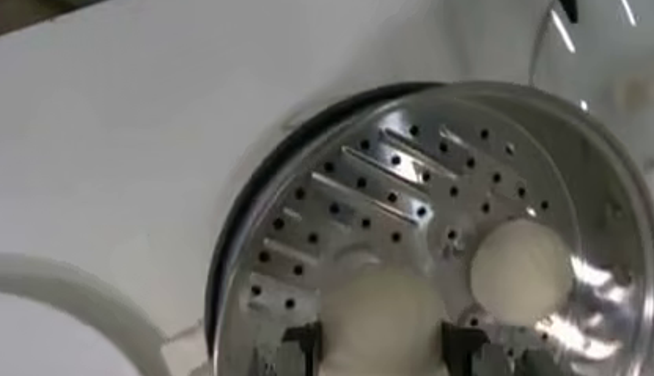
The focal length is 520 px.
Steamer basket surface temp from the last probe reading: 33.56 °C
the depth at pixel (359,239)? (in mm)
Approx. 343mm.

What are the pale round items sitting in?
They are sitting in a metal steamer basket with a perforated base.

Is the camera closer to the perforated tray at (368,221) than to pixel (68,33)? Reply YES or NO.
YES.

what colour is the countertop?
White or light grey

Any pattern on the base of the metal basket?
It has small round holes and raised diagonal ridges.

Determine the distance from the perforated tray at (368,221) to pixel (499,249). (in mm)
Approx. 95mm.

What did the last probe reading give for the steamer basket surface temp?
33.56 °C

